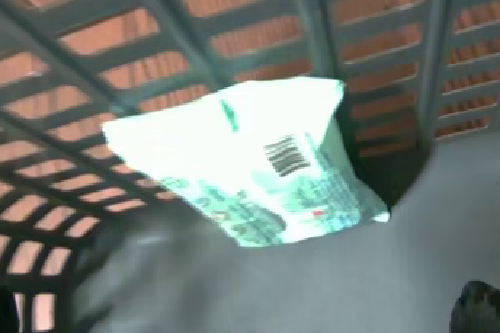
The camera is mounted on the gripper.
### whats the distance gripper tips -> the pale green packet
about 72 millimeters

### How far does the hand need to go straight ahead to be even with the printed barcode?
about 74 millimeters

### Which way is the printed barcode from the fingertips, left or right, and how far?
right by 20 millimeters

